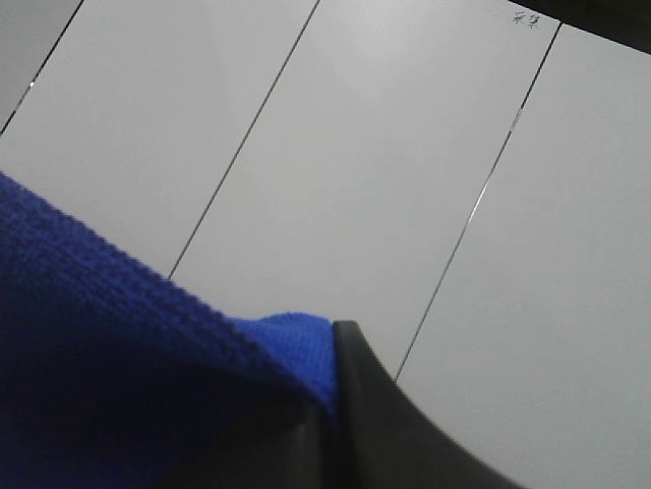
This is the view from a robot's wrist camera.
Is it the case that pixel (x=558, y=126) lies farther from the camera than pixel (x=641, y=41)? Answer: no
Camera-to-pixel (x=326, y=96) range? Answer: 58.0 centimeters
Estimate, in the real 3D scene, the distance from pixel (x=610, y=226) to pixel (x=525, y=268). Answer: 9.7 centimeters
